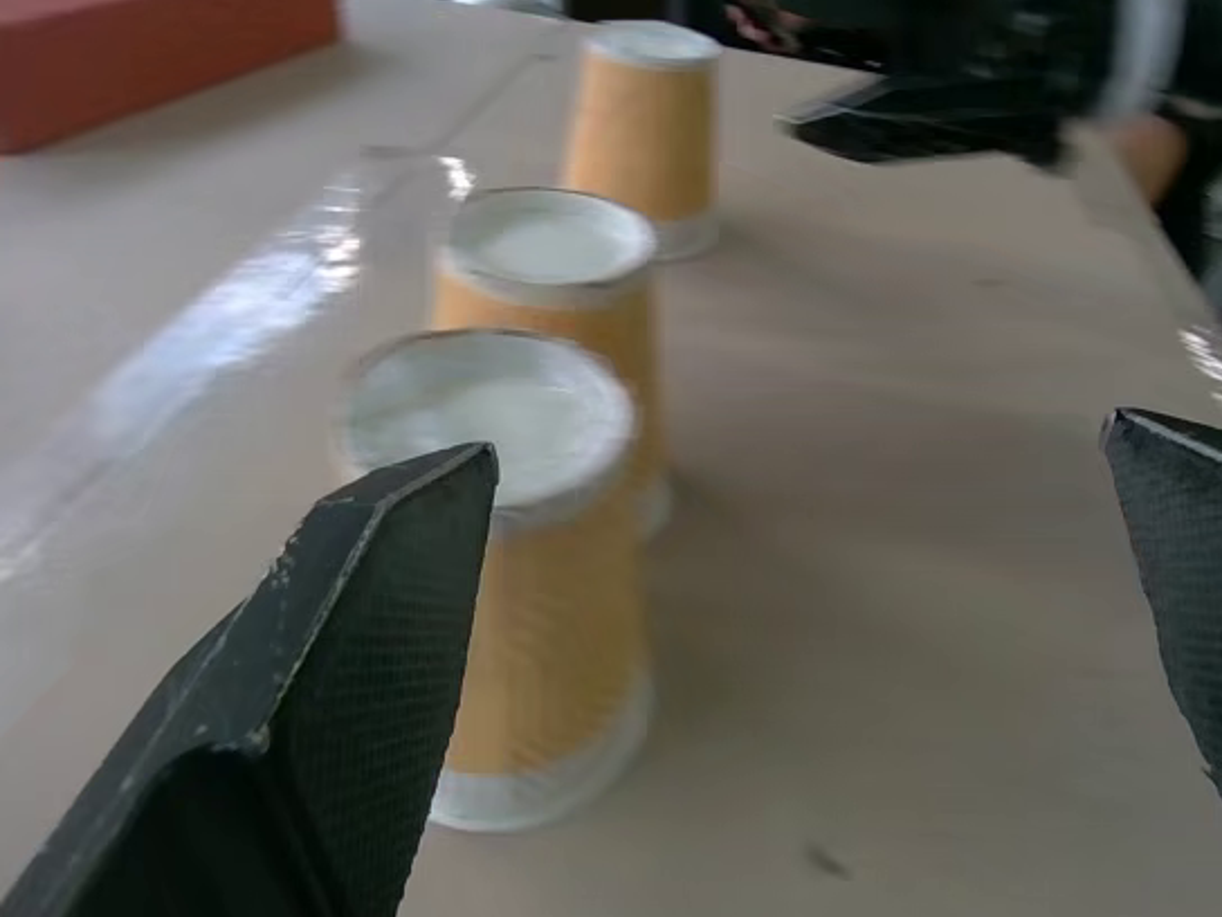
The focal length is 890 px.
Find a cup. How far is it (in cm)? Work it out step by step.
Position in the image: (641, 131)
Edges: (569, 140), (713, 140)
Span in the image = 713 - 569 = 144 px
Actual span ≈ 5.8 cm
Distance from the camera = focal length × actual span / span in the image = 890 × 5.8 / 144 = 35.8 cm
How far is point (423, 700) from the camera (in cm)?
7.8
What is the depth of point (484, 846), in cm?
18.1
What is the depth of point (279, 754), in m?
0.057
